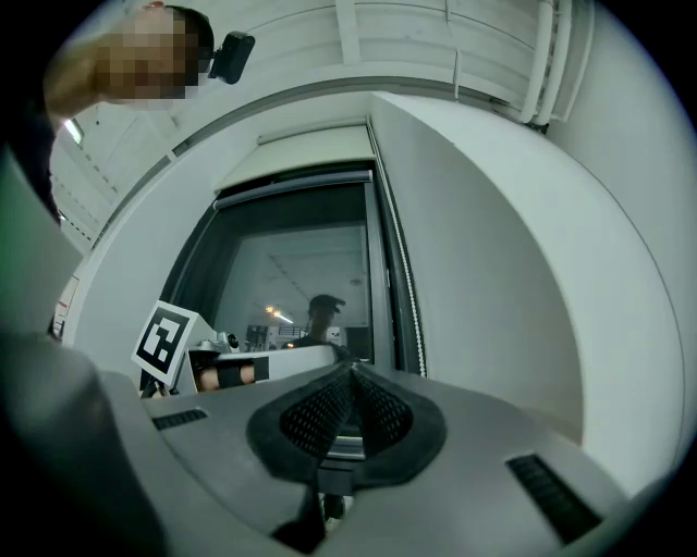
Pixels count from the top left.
<question>Is the camera closer to the point at (x=380, y=245) than to the point at (x=322, y=363)? (yes/no)</question>
<answer>No</answer>
<question>At what distance from the camera does the spot at (x=309, y=147) appear, in cm? Digits only.</question>
<answer>67.4</answer>
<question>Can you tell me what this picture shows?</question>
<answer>A fisheye view past a grey gripper with black textured fingers shows a dark window reflecting someone in a cap, with white walls around it and a person with a blurred face at the upper left.</answer>
<question>Which one is less deep in the scene, the point at (x=386, y=326) or the point at (x=303, y=358)?</question>
<answer>point at (x=303, y=358)</answer>
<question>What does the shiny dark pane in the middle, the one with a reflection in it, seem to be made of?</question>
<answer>Glass</answer>
<question>Based on this photo, what's the distance between the spot at (x=309, y=147) and the point at (x=380, y=245), in cm? Digits only.</question>
<answer>68.4</answer>
